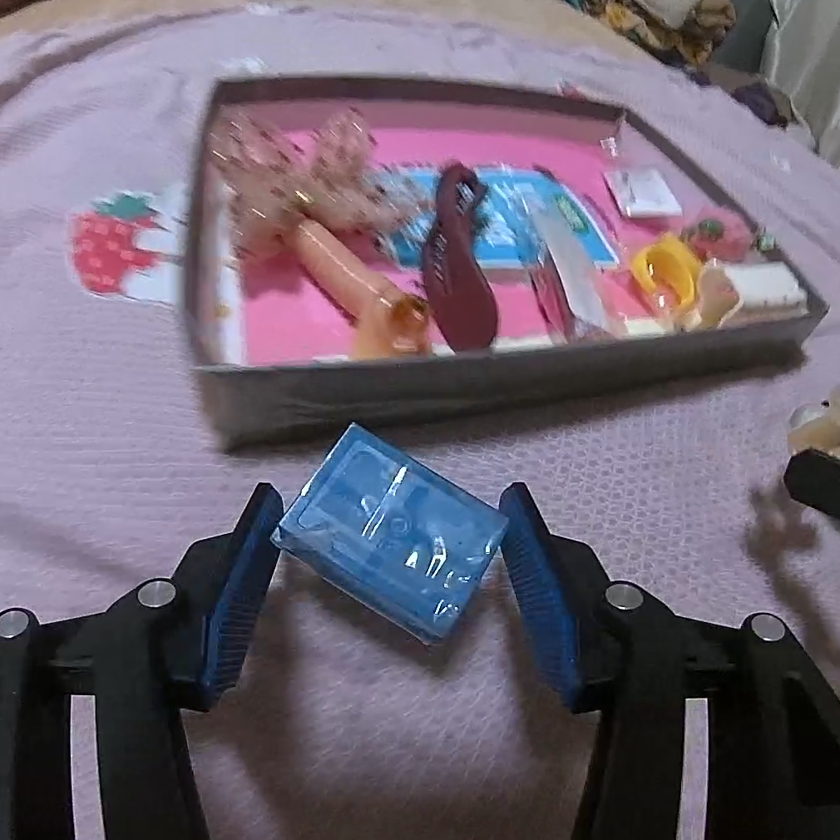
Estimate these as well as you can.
lens-to-small translucent blue plastic box distance: 9.9 cm.
width (the small translucent blue plastic box): 4.0 cm.
